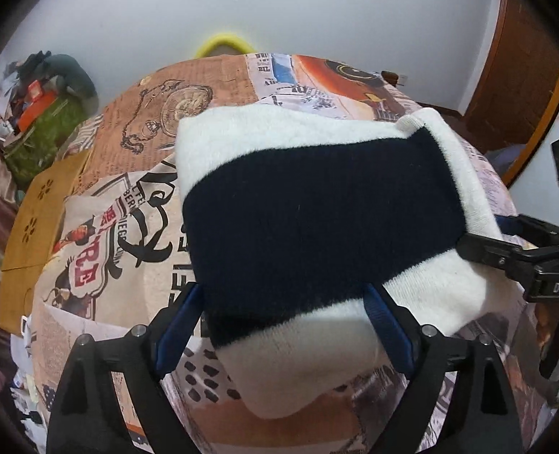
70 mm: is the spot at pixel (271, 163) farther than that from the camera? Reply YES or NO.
YES

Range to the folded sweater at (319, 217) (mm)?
117 mm

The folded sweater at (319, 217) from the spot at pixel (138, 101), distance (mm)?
519 mm

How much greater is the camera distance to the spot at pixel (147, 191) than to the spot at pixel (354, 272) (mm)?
152 mm

